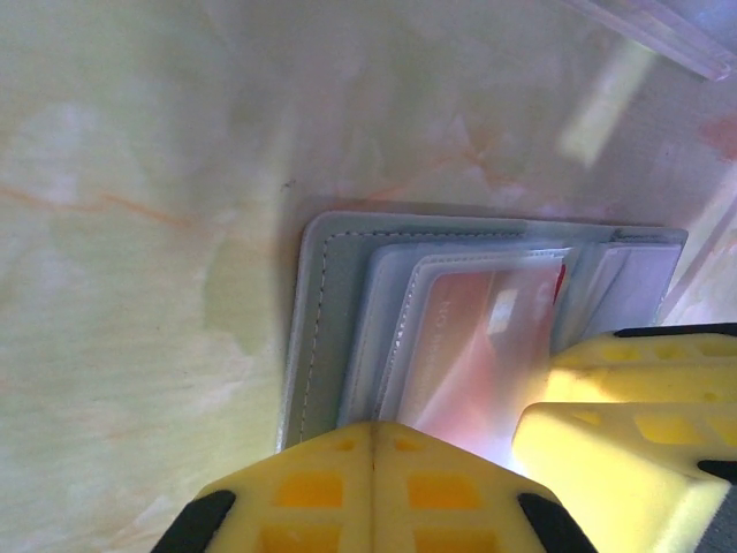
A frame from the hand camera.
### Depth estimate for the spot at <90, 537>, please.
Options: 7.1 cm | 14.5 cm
7.1 cm

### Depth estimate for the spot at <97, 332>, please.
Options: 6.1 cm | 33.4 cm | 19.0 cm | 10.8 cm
6.1 cm

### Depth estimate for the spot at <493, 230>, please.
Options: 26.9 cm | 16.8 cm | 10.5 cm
10.5 cm

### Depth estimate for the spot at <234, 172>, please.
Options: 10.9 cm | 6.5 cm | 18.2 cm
6.5 cm

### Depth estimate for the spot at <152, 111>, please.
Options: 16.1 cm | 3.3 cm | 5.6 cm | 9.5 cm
5.6 cm

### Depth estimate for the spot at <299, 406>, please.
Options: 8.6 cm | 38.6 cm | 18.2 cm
8.6 cm

